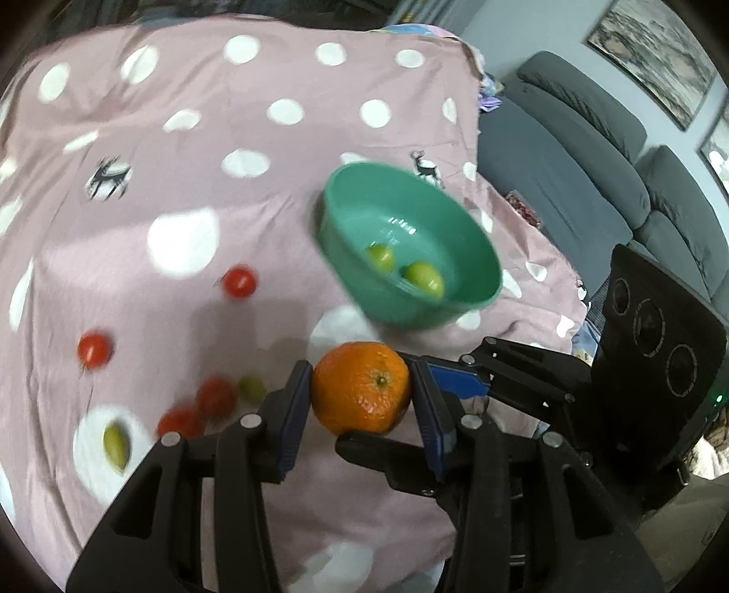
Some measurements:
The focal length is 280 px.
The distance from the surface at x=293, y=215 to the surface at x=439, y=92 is 54.1 cm.
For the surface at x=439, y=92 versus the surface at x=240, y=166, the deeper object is the surface at x=439, y=92.
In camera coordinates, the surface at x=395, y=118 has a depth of 53.3 cm.
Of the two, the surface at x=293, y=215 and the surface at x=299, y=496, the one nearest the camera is the surface at x=299, y=496.
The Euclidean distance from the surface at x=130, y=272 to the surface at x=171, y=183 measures 14.3 cm.
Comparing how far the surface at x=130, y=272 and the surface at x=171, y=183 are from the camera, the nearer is the surface at x=130, y=272.
